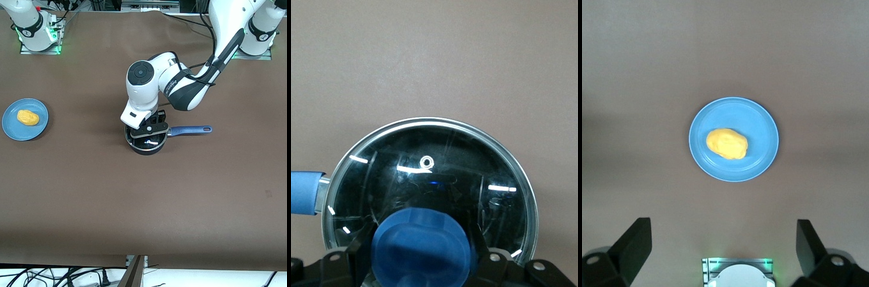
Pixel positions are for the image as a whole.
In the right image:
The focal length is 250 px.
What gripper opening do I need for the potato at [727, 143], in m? Something like 0.061 m.
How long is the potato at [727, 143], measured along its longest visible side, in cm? Around 8.9 cm long.
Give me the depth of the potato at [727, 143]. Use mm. 518 mm from the camera.
